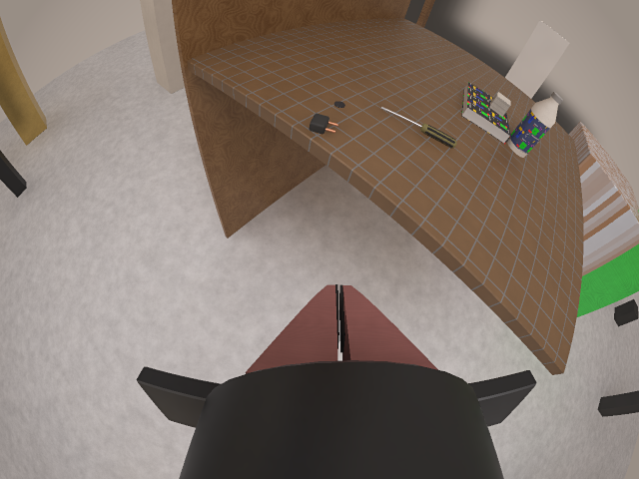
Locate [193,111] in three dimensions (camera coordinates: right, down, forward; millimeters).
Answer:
(-344, -349, 609)

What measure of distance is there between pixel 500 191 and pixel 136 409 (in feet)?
4.948

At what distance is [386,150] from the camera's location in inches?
15.97

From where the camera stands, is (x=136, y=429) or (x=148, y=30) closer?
(x=136, y=429)

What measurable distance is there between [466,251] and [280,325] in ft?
3.128

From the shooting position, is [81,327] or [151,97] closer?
[81,327]

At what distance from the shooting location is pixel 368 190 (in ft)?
1.232

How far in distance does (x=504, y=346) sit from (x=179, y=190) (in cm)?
212.2

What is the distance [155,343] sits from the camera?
3.234ft

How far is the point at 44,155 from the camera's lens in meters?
1.321

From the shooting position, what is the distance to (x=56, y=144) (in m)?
1.387

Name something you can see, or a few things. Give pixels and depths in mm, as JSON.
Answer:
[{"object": "bottle", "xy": [534, 125], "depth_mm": 423}, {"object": "coin", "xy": [339, 104], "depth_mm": 444}, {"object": "screwdriver", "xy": [431, 132], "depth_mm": 434}, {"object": "book", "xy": [484, 113], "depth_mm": 502}, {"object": "charger", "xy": [320, 124], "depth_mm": 383}]

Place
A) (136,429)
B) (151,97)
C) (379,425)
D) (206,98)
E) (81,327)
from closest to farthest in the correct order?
(379,425), (206,98), (136,429), (81,327), (151,97)

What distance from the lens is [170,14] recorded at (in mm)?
1200

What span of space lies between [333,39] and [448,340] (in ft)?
4.603

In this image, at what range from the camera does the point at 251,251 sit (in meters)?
1.269

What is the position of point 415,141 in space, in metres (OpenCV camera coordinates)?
(0.172, -0.176, 0.432)

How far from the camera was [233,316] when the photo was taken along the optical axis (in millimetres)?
1114
